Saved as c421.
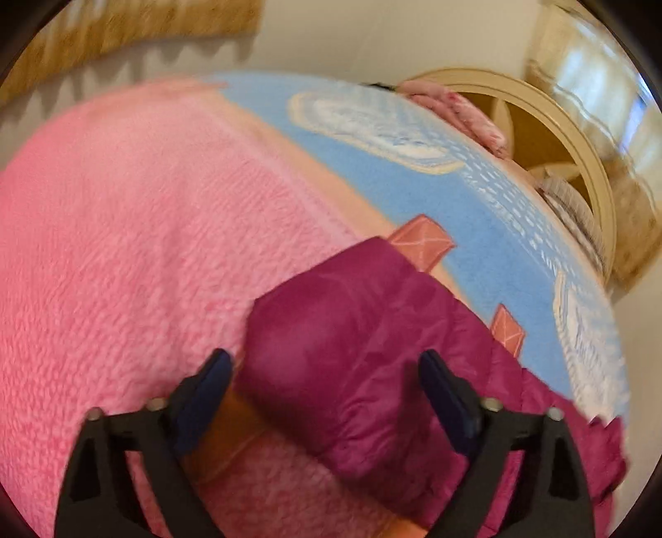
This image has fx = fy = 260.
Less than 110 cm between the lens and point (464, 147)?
yes

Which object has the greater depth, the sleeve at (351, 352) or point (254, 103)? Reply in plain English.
Looks like point (254, 103).

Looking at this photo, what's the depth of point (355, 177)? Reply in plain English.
Estimated at 23.5 cm.

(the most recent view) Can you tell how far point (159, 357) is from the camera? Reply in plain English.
It's about 9.4 cm away.

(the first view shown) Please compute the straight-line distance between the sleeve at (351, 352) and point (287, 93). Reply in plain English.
Roughly 48.4 cm.

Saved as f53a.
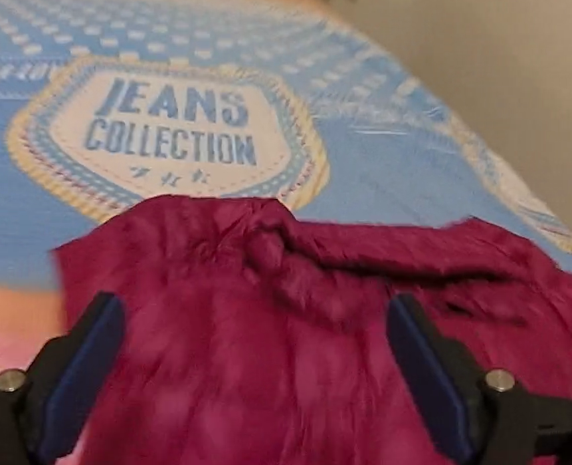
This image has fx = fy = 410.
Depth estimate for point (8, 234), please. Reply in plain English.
Its depth is about 24.1 cm.

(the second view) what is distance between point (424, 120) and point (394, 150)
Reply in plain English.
That's roughly 14.8 cm.

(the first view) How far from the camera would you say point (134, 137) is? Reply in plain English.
I'd say 18.1 cm.

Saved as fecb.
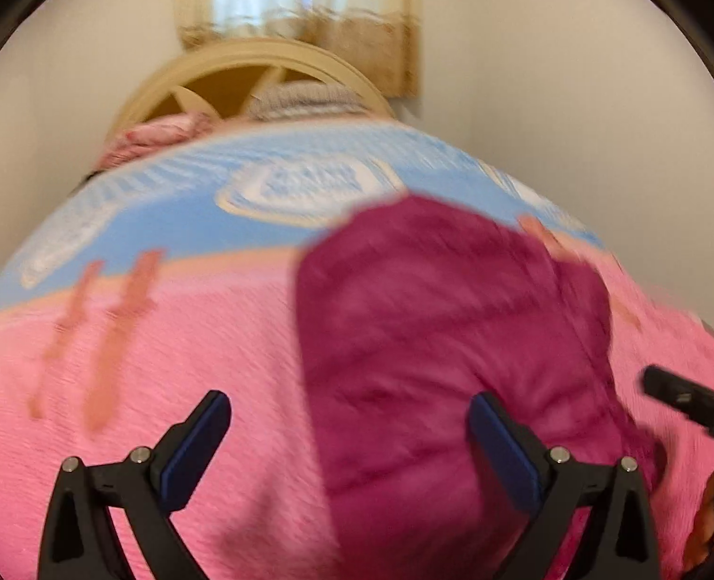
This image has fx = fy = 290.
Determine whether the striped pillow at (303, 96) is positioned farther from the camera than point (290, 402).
yes

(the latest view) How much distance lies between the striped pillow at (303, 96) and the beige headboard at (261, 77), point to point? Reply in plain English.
Around 36.8 cm, point to point.

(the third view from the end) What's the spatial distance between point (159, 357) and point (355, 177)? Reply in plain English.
About 22.5 cm apart.

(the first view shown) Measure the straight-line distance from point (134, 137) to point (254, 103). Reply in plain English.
About 19.3 cm.

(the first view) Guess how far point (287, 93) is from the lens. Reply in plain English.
Maybe 37.9 cm.

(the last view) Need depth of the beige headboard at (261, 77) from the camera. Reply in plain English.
About 125.7 cm.

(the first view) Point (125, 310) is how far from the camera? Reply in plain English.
Roughly 9.8 cm.

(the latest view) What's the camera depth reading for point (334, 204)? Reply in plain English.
I'd say 44.6 cm.

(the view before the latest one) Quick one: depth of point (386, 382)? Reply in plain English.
Around 22.9 cm.

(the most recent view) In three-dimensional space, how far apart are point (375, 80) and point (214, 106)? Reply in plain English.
It's about 95.0 cm.

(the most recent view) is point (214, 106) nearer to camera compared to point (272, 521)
no

